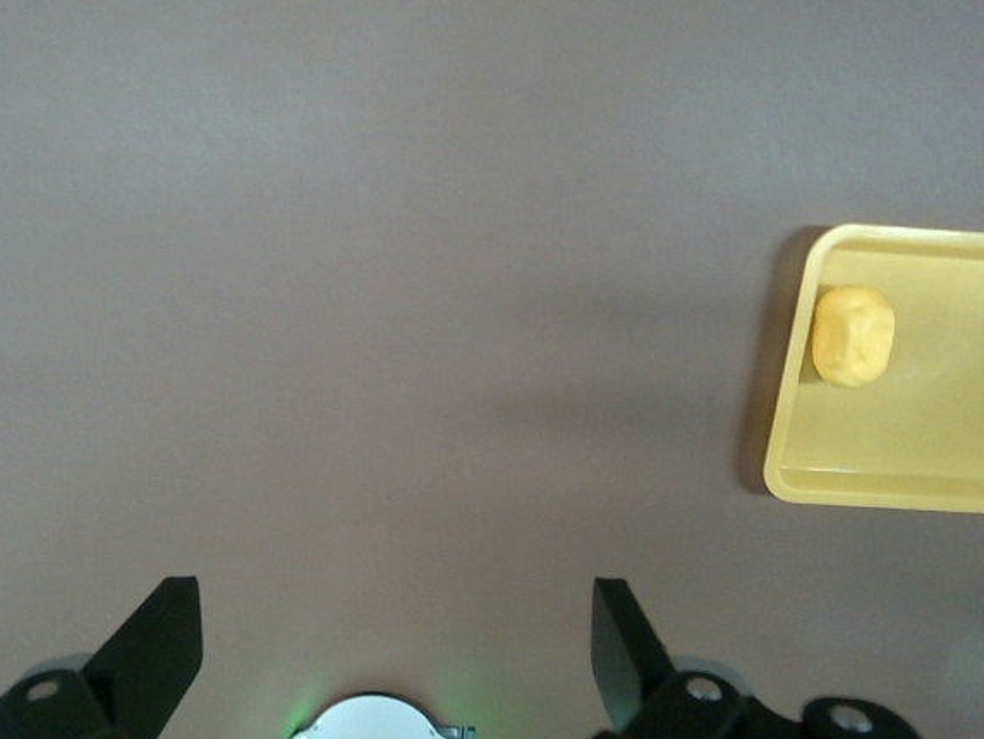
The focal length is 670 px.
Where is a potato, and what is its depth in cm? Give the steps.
Pixel: (852, 320)
Edge pixels: (853, 286), (853, 385)
Apparent size = 385 − 286 = 99 px
Actual size ≈ 8.8 cm
Depth = focal length × actual size / apparent size = 670 × 8.8 / 99 = 59.6 cm
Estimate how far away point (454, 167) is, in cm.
57.7
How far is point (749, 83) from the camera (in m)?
0.559
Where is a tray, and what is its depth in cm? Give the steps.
Pixel: (898, 440)
Edge pixels: (873, 506), (888, 227)
Apparent size = √((888 − 873)² + (506 − 227)²) = 279 px
Actual size ≈ 26.6 cm
Depth = focal length × actual size / apparent size = 670 × 26.6 / 279 = 63.9 cm
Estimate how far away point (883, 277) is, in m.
0.597
